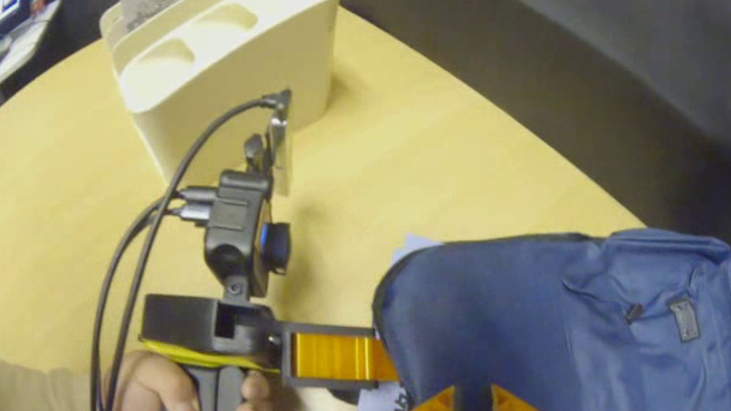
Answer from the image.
Prompt: What distance is the point at (718, 321) from the camera at?
Response: 219mm

Prompt: What is the distance between the camera and the point at (307, 220)?
Response: 370mm

Prompt: Need depth of the point at (391, 177) from the camera.
Response: 403mm

Prompt: How far from the point at (307, 220) is the point at (488, 17)?
Response: 321mm

Prompt: Camera distance of the point at (557, 156)?
Response: 433mm

